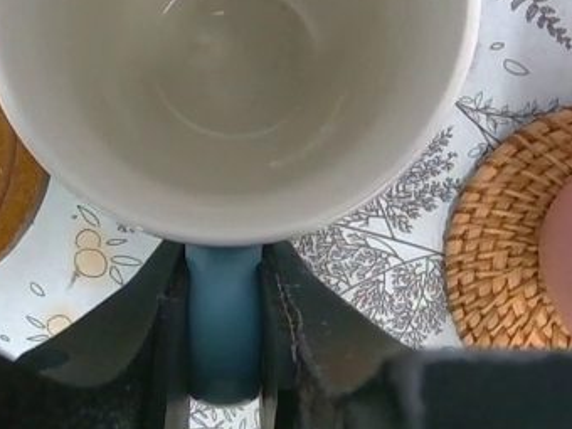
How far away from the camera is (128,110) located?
151 mm

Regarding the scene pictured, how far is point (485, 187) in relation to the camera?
0.710ft

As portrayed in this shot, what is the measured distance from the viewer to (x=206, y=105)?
0.563 feet

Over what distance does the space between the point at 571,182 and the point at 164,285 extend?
149 millimetres

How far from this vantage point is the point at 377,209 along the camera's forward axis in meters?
0.22

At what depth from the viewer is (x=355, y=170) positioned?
0.400 ft

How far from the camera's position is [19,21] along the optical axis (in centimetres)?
10.7

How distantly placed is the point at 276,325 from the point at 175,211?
3.2 cm

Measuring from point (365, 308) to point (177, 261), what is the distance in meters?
0.12

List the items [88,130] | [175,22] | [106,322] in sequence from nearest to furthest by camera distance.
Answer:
[106,322] → [88,130] → [175,22]

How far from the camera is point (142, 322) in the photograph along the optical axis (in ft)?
0.29

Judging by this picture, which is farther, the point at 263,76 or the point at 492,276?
the point at 492,276

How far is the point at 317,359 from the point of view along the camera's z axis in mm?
77

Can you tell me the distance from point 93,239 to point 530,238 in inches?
5.58

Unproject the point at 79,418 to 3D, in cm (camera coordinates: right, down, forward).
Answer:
(-1.4, 1.4, 4.6)

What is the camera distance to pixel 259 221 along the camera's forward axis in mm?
115

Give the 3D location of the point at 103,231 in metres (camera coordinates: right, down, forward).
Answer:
(-0.060, 0.006, 0.215)

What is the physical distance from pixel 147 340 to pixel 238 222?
36mm

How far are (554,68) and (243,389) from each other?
15.5 centimetres

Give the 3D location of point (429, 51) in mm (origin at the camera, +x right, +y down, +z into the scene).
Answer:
(25, -29, 116)

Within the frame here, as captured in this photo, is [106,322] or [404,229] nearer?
[106,322]

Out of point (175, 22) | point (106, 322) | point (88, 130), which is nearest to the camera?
point (106, 322)

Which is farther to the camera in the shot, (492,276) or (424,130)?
(492,276)
